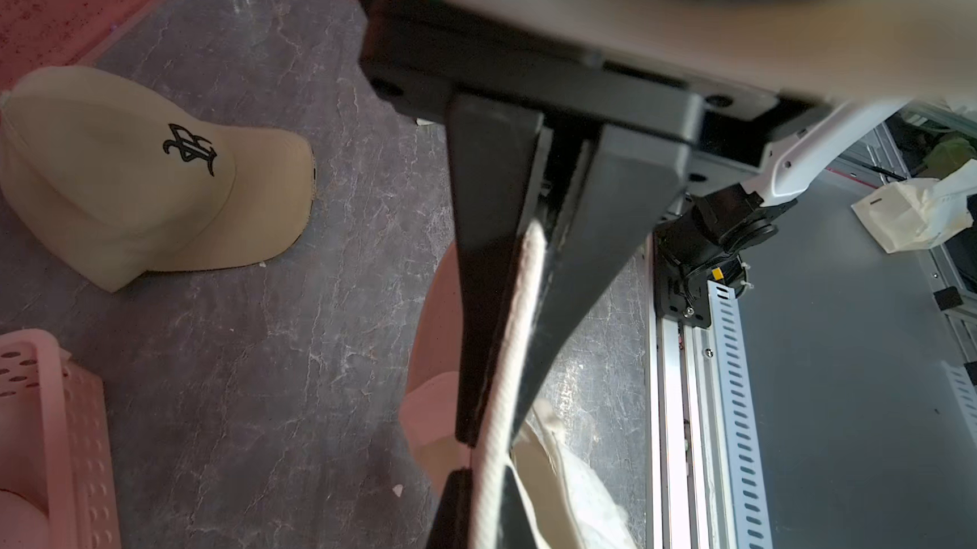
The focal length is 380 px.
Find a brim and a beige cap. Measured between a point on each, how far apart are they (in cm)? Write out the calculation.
Brim: pixel (262, 220), depth ≈ 38.3 cm
Beige cap: pixel (140, 189), depth ≈ 32.0 cm
Gap in the image plane ≈ 6.8 cm
Depth gap = 38.3 - 32.0 = 6.3 cm
Total distance = sqrt(gap in the image plane^2 + depth gap^2) = sqrt(6.8^2 + 6.3^2) = 9.3 cm
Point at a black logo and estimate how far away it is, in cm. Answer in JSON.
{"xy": [186, 141], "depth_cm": 34.4}
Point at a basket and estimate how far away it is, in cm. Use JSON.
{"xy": [27, 498], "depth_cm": 26.6}
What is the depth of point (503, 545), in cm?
6.8
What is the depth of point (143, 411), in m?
0.309
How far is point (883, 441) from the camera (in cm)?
46.3
